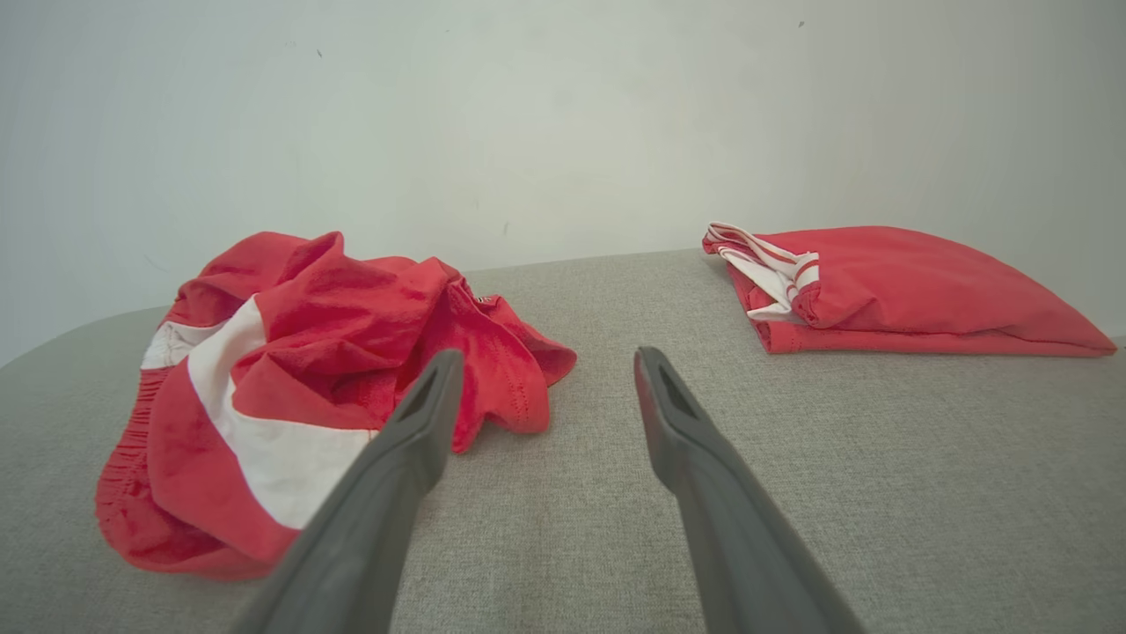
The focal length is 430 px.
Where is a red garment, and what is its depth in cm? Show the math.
Position in the image: (303, 333)
Opposite edges: (97, 487), (472, 294)
Apparent size = sqrt((472 - 97)**2 + (487 - 294)**2) = 422 px
True size ~ 18.9 cm
Distance from the camera = focal length * true size / apparent size = 430 * 18.9 / 422 = 19.3 cm
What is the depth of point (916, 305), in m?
0.263
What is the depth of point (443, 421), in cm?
9.4
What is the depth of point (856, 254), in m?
0.329
